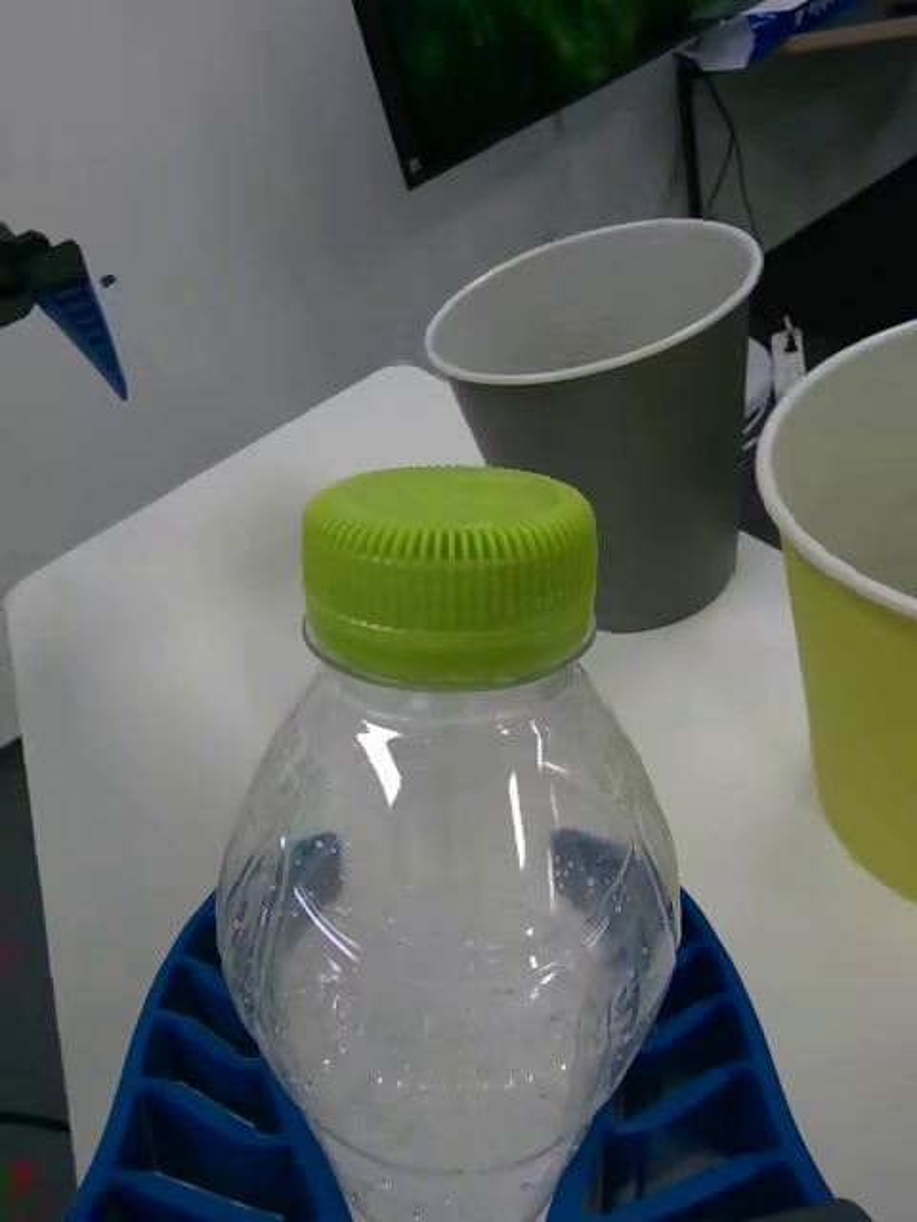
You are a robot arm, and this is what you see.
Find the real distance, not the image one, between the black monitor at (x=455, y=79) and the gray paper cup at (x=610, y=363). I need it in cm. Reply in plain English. ~137.3 cm
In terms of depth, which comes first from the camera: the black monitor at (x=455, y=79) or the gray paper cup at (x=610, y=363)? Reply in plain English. The gray paper cup.
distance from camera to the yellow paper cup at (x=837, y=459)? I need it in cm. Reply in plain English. Estimated at 34.2 cm.
